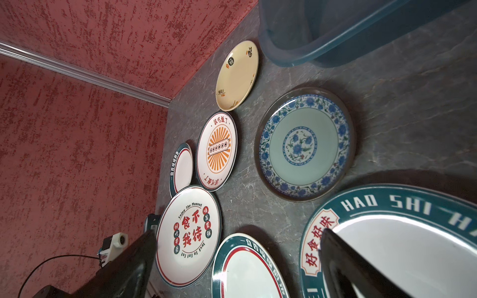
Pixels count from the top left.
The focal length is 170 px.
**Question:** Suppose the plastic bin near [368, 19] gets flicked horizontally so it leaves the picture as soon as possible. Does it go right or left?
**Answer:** right

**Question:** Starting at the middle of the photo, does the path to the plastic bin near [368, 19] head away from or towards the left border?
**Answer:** away from

